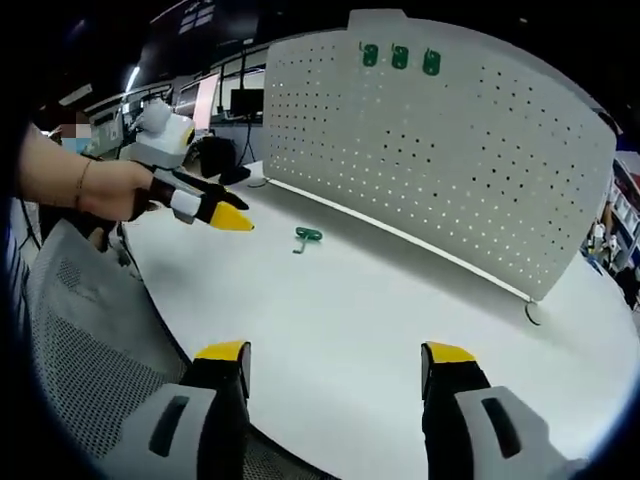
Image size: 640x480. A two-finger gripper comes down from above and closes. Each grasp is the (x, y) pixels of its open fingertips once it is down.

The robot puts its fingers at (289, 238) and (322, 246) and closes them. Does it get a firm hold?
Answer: No

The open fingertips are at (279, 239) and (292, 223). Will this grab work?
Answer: No

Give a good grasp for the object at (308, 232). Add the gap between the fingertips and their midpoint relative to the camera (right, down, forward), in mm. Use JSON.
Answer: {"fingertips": [[293, 233], [324, 240]], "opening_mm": 55, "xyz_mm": [-38, -14, 345]}

